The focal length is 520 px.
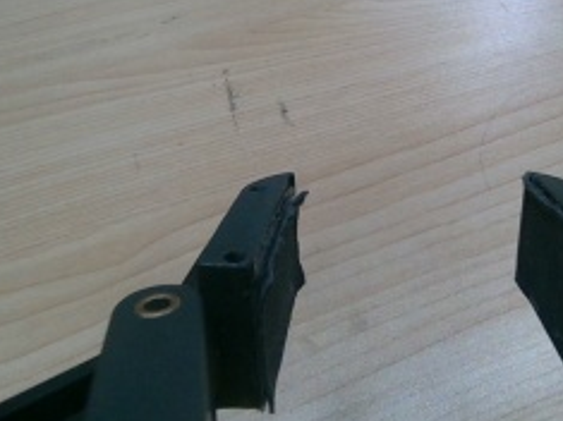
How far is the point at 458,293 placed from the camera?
161 millimetres

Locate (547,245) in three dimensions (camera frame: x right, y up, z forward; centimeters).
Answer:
(4.7, -0.6, 8.7)

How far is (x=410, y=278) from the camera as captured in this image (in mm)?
167

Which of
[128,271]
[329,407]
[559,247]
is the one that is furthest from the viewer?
[128,271]

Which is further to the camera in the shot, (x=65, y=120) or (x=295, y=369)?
(x=65, y=120)

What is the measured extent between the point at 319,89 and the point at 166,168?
73 mm

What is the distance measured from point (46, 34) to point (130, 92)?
0.08 meters

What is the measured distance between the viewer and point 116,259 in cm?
19.6

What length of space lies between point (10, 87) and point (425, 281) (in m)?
0.22

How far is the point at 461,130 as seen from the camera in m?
0.20

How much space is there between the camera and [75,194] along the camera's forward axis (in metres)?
0.22

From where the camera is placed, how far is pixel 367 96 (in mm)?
220

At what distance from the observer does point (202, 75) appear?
0.25 m

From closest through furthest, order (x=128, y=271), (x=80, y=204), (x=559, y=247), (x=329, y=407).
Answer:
1. (x=559, y=247)
2. (x=329, y=407)
3. (x=128, y=271)
4. (x=80, y=204)

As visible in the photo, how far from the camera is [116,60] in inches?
10.49

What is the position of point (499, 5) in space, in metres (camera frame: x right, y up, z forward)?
(0.108, 0.102, 0.241)

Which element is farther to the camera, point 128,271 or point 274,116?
point 274,116

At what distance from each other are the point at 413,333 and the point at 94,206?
13.1 centimetres

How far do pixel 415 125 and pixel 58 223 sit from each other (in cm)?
14.4

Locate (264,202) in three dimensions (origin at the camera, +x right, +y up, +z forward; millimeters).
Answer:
(-3, 2, 93)

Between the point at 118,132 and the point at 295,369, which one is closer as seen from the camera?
the point at 295,369

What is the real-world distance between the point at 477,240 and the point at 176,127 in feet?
0.44

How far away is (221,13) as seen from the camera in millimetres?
276
